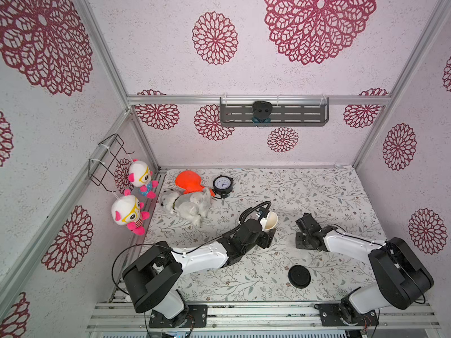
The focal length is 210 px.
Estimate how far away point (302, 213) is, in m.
1.041
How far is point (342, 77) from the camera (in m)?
0.888
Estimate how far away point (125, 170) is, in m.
0.976
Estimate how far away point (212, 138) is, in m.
1.133
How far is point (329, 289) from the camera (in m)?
0.819
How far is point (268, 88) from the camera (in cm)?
93.1
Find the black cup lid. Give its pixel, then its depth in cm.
(299, 275), 83.8 cm
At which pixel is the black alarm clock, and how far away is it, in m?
(223, 185), 1.119 m
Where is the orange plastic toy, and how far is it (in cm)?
(190, 180), 108.1 cm
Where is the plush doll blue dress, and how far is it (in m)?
(140, 175), 0.940 m
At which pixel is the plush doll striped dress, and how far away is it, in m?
(126, 210), 0.816 m
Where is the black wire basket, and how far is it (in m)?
(103, 169), 0.770 m
